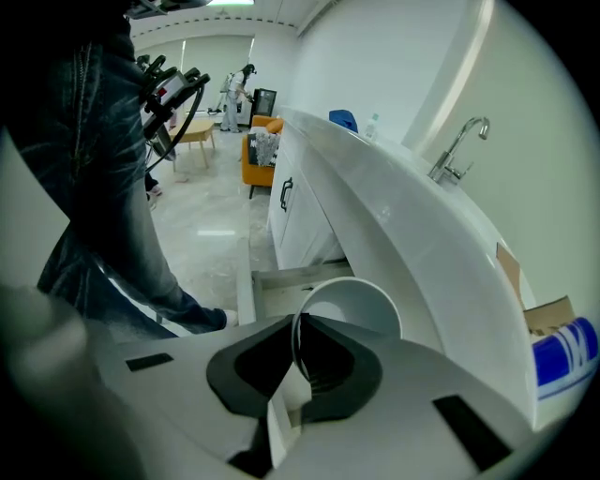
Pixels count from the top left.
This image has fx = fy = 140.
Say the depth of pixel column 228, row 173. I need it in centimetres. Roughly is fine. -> 142
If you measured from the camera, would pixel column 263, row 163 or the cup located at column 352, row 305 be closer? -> cup located at column 352, row 305
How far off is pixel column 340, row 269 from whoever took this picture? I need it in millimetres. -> 300
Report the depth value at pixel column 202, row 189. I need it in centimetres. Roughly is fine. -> 117
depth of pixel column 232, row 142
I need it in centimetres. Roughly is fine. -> 205
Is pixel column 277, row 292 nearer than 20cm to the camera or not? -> no
